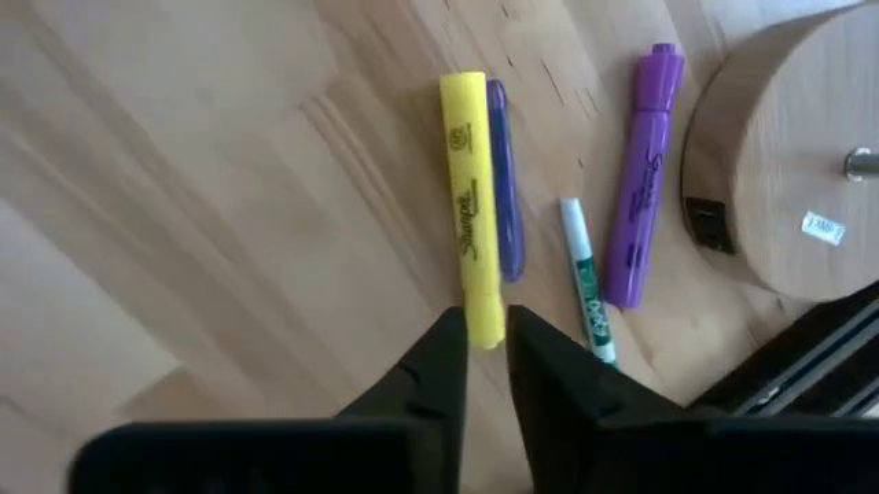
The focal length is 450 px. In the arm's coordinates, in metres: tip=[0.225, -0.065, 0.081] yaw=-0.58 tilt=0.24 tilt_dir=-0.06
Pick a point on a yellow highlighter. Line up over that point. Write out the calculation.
Yellow highlighter: at (467, 206)
Where the gripper would land: (426, 238)
Offset right in the image ~ 0.016 m
Offset up in the image ~ 0.016 m
Image right, in the arm's axes = (cos(yaw), sin(yaw)) = (cos(-0.58), sin(-0.58)) = (0.836, -0.548)
Image up, in the arm's axes = (-sin(yaw), cos(yaw)) = (0.548, 0.836)
Move = offset right * image right + offset up * image up = 0.016 * (0.836, -0.548) + 0.016 * (0.548, 0.836) = (0.022, 0.005) m
New position = tip + move = (0.225, -0.065) + (0.022, 0.005) = (0.247, -0.060) m
Distance to move = sqrt(0.022**2 + 0.005**2) = 0.023 m
Lined up before the move (within 0.02 m)? 0.023 >= 0.02, so no
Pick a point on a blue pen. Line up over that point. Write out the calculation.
Blue pen: at (504, 179)
Where the gripper would land: (426, 238)
Offset right in the image ~ 0.034 m
Offset up in the image ~ 0.027 m
Image right, in the arm's axes = (cos(yaw), sin(yaw)) = (cos(-0.58), sin(-0.58)) = (0.836, -0.548)
Image up, in the arm's axes = (-sin(yaw), cos(yaw)) = (0.548, 0.836)
Move = offset right * image right + offset up * image up = 0.034 * (0.836, -0.548) + 0.027 * (0.548, 0.836) = (0.043, 0.004) m
New position = tip + move = (0.225, -0.065) + (0.043, 0.004) = (0.268, -0.061) m
Distance to move = sqrt(0.043**2 + 0.004**2) = 0.043 m
Lined up before the move (within 0.02 m)? 0.043 >= 0.02, so no
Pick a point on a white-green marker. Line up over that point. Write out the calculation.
White-green marker: at (588, 281)
Where the gripper would land: (426, 238)
Offset right in the image ~ 0.081 m
Offset up in the image ~ -0.025 m
Image right, in the arm's axes = (cos(yaw), sin(yaw)) = (cos(-0.58), sin(-0.58)) = (0.836, -0.548)
Image up, in the arm's axes = (-sin(yaw), cos(yaw)) = (0.548, 0.836)
Move = offset right * image right + offset up * image up = 0.081 * (0.836, -0.548) + (-0.025) * (0.548, 0.836) = (0.054, -0.065) m
New position = tip + move = (0.225, -0.065) + (0.054, -0.065) = (0.279, -0.130) m
Distance to move = sqrt(0.054**2 + (-0.065)**2) = 0.085 m
Lined up before the move (within 0.02 m)? 0.085 >= 0.02, so no
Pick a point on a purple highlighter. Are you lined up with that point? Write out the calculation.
Purple highlighter: at (643, 179)
Where the gripper would land: (426, 238)
Offset right in the image ~ 0.101 m
Offset up in the image ~ 0.027 m
Image right, in the arm's axes = (cos(yaw), sin(yaw)) = (cos(-0.58), sin(-0.58)) = (0.836, -0.548)
Image up, in the arm's axes = (-sin(yaw), cos(yaw)) = (0.548, 0.836)
Move = offset right * image right + offset up * image up = 0.101 * (0.836, -0.548) + 0.027 * (0.548, 0.836) = (0.099, -0.033) m
New position = tip + move = (0.225, -0.065) + (0.099, -0.033) = (0.324, -0.098) m
Distance to move = sqrt(0.099**2 + (-0.033)**2) = 0.104 m
Lined up (within 0.02 m)? 0.104 >= 0.02, so no
